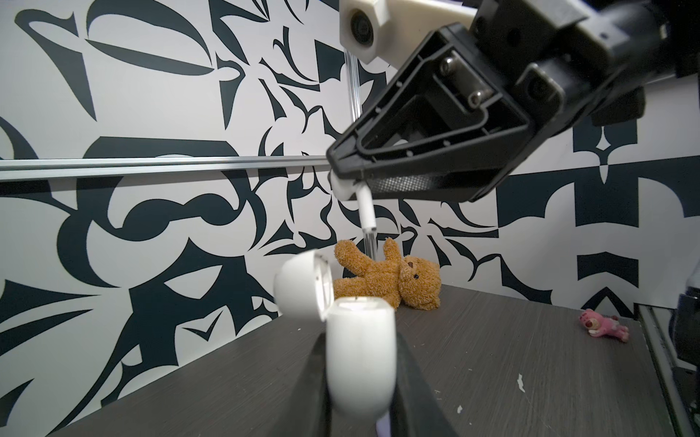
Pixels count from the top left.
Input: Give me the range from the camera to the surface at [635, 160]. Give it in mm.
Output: 496 millimeters
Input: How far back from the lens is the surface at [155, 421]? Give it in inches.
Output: 15.5 inches
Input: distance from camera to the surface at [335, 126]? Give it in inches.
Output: 35.6 inches
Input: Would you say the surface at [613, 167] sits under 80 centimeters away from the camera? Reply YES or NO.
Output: YES
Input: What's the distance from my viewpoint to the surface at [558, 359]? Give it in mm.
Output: 408 millimeters
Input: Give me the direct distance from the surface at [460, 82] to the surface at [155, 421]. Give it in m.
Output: 0.598 meters
